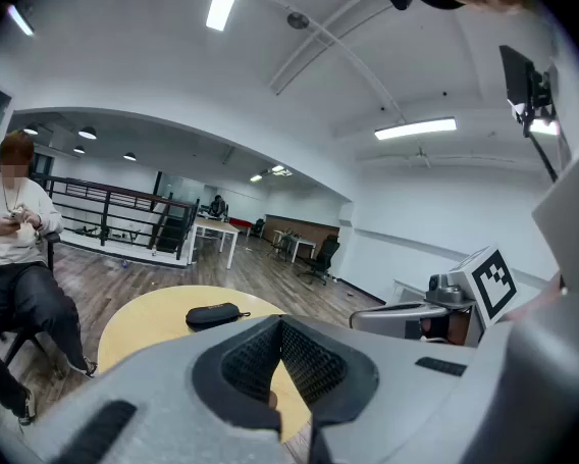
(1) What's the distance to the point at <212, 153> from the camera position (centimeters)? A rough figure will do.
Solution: Approximately 461 cm.
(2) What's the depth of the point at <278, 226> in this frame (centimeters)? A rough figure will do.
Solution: Approximately 620 cm.
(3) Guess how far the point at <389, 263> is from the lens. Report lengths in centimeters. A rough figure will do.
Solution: Approximately 307 cm.
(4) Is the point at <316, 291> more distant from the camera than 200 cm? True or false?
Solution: True.
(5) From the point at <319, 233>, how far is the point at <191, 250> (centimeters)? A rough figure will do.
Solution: Approximately 360 cm.
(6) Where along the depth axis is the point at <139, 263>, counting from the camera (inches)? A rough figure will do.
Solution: Approximately 65 in.
